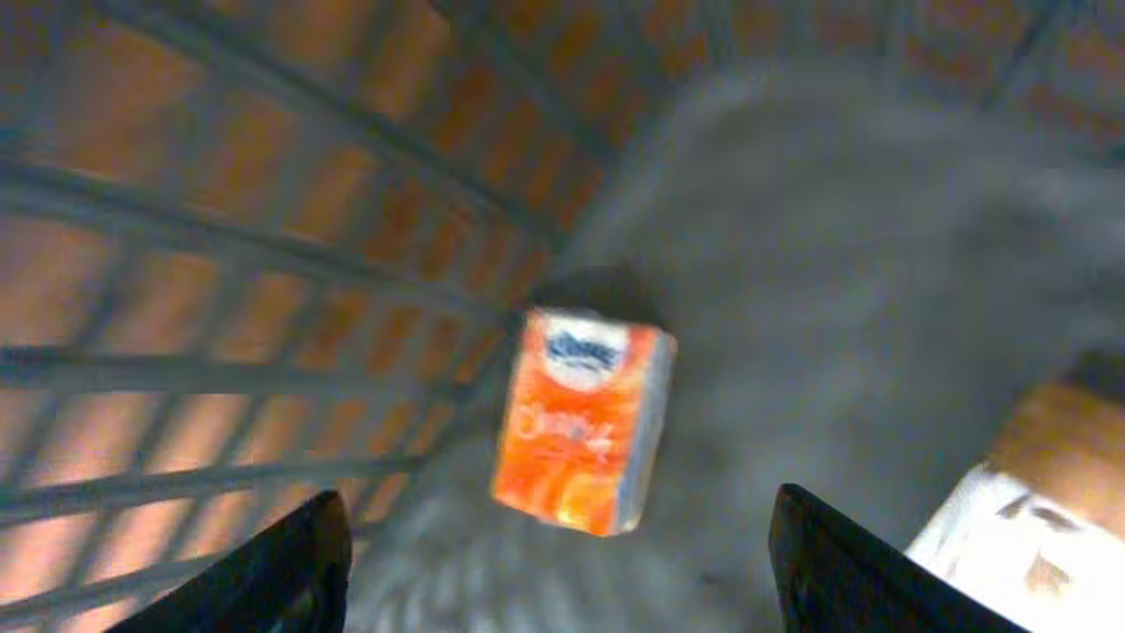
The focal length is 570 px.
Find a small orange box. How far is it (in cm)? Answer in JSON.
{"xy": [587, 394], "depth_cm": 20.4}
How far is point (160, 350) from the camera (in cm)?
12.8
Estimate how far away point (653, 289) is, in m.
0.222
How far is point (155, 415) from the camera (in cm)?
13.6
